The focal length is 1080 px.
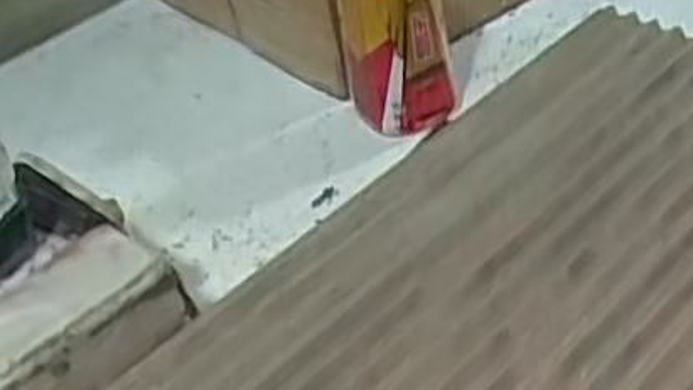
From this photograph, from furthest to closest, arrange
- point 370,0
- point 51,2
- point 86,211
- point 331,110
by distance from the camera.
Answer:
point 51,2
point 331,110
point 370,0
point 86,211

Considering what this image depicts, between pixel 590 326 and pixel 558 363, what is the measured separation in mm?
29

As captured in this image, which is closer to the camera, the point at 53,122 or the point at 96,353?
the point at 96,353

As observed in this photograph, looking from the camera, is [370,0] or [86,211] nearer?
[86,211]

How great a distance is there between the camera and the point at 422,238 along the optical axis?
559mm

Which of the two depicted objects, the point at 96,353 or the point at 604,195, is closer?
the point at 96,353

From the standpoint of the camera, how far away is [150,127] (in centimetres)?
81.5

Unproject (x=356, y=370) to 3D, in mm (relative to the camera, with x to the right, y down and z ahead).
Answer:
(5, 80, 493)

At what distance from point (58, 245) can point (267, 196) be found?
7.88 inches

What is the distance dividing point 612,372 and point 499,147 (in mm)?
180

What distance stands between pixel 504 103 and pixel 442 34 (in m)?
0.124

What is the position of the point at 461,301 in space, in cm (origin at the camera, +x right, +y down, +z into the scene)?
(5.6, 5.2, 52.2)

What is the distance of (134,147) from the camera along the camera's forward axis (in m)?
0.798

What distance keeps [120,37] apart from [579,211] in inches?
19.94

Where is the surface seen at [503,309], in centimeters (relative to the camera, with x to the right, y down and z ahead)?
(7.5, 5.5, 51.4)

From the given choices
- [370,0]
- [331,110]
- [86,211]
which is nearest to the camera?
[86,211]

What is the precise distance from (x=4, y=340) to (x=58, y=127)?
0.346m

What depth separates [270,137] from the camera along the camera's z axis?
2.615 feet

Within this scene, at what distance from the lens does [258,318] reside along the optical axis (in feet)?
1.748

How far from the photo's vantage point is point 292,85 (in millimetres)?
835

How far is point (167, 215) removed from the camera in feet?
2.345

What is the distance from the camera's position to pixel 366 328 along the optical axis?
0.512m

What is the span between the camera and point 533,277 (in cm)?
53.4
